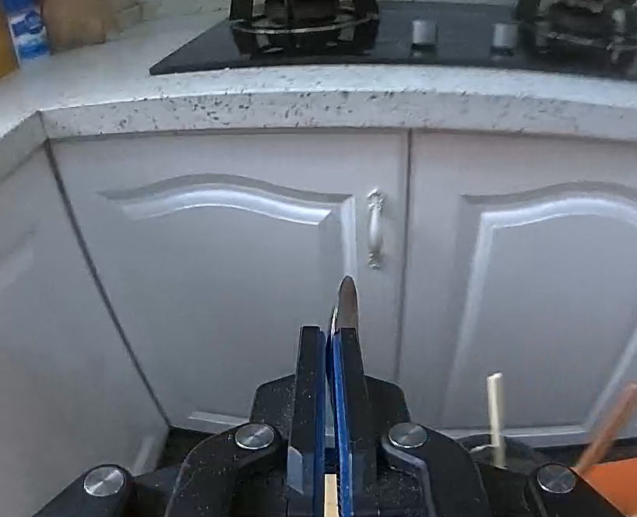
1. Tell me the distance from the viewpoint to pixel (193, 329). (Unit: metres) Digits only.
0.721
2. I need to know: is pixel (556, 139) nearer the camera than pixel (311, 40) is? Return a boolean.
True
3. What distance separates pixel (92, 150) from the camera? (Unit: metres) Digits only.
0.534
4. which is nearer, pixel (395, 329) or pixel (189, 97)
pixel (189, 97)
5. Depth of pixel (15, 37) from the viewer? (Unit: metres) Digits only.
0.673
6. Please estimate how far pixel (189, 97) lies from pixel (311, 40). (Unit: metres) Digits only.
0.201
